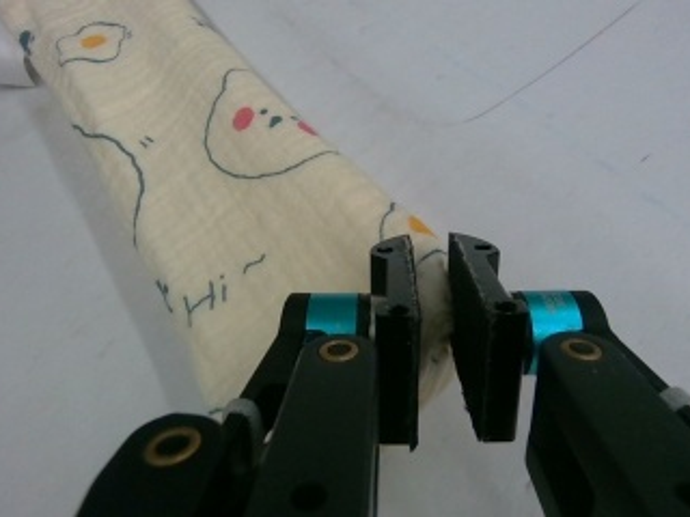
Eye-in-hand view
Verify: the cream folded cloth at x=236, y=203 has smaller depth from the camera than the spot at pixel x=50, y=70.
Yes.
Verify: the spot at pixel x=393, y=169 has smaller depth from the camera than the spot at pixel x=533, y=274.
No.
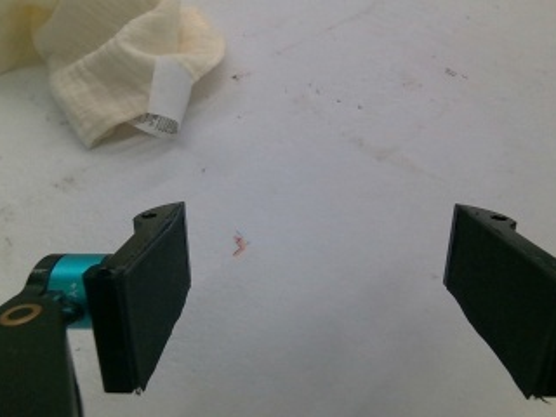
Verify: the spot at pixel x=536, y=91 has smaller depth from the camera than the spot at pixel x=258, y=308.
No.
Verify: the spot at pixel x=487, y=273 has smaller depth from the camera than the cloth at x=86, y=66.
Yes.
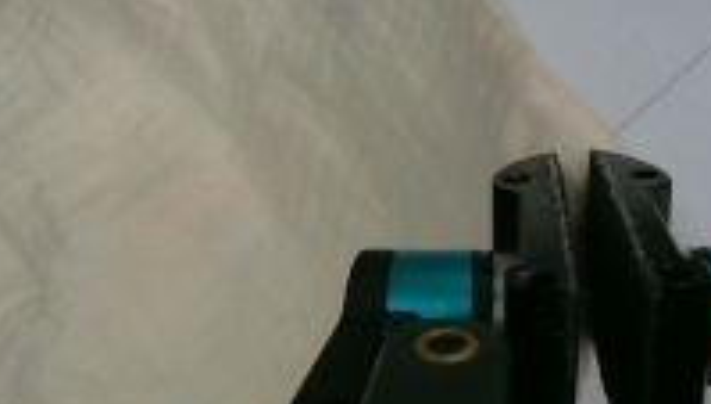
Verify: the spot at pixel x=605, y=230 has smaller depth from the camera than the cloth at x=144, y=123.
Yes.
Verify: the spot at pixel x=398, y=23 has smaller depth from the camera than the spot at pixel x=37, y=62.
Yes.
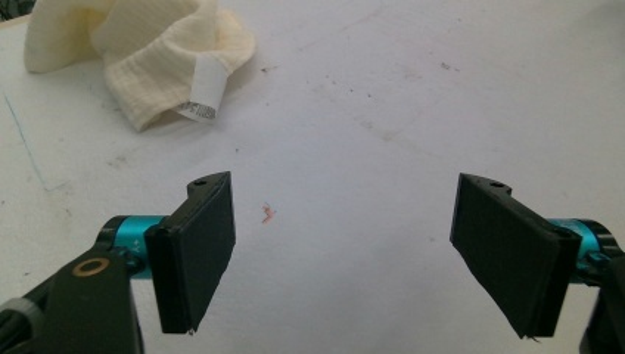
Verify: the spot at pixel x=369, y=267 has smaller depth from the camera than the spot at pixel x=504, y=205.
No.
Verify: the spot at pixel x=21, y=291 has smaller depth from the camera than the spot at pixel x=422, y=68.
Yes.
